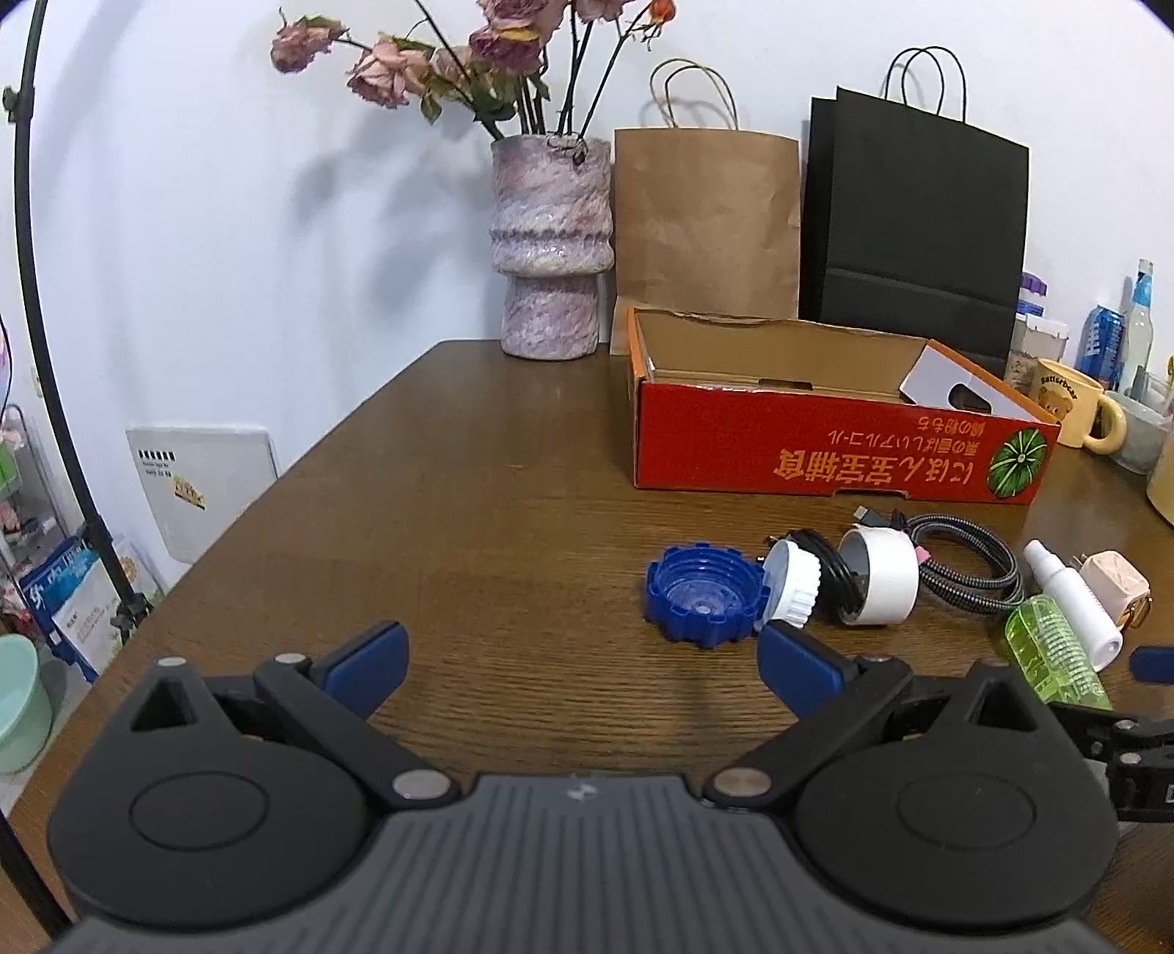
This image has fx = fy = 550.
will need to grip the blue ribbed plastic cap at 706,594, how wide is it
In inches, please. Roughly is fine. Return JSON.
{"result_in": 2}
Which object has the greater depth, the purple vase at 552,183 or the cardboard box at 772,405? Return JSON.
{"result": "purple vase"}
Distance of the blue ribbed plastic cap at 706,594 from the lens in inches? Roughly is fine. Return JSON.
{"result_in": 9}
